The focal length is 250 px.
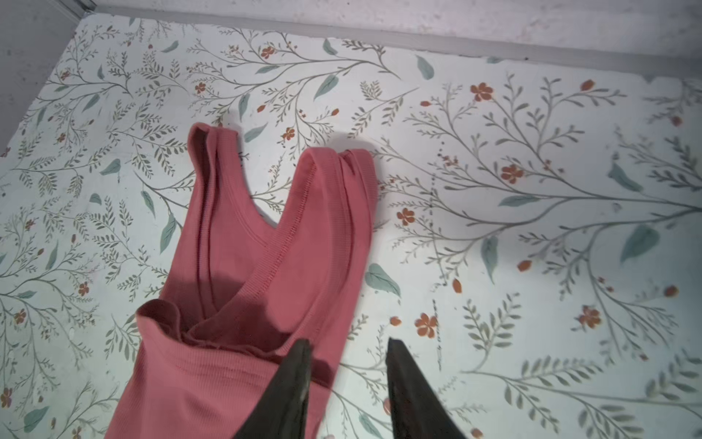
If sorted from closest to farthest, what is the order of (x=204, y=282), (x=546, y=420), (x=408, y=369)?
(x=408, y=369), (x=546, y=420), (x=204, y=282)

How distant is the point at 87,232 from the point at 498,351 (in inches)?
17.01

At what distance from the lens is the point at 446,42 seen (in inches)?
9.64

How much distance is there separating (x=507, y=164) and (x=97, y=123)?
490 mm

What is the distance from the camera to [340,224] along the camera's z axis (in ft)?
0.645

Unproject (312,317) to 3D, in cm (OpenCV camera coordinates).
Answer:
(-2.8, 7.4, 18.7)

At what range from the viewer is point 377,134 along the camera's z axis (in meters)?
0.234

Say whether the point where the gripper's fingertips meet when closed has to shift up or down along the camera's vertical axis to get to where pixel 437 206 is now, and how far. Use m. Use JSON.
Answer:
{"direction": "up", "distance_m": 0.056}

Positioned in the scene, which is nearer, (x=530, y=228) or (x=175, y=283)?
(x=530, y=228)

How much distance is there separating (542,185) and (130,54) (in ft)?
1.705

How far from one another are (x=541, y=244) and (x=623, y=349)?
7.5 cm

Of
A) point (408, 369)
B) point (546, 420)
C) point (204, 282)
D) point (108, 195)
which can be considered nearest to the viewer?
point (408, 369)

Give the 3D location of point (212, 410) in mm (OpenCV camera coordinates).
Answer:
(-102, 137, 182)

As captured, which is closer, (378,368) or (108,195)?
(378,368)

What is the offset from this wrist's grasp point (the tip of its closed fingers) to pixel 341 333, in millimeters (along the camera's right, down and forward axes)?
(-5, 37, 98)

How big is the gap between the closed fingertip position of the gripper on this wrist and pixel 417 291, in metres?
0.115

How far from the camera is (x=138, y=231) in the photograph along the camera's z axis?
271mm

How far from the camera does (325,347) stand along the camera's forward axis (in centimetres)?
19.2

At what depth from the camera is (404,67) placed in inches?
9.60

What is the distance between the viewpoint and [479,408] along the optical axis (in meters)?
0.169

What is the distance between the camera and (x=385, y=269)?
0.205m

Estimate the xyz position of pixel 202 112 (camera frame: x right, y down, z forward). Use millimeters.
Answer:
(-174, -112, 290)

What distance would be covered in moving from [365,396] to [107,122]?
0.434m

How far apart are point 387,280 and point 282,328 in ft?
0.311

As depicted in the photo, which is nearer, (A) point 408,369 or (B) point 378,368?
(A) point 408,369

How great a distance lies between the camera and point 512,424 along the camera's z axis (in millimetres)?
163

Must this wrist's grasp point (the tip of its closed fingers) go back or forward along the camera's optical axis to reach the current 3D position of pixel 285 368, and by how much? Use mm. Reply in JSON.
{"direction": "back", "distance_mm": 18}
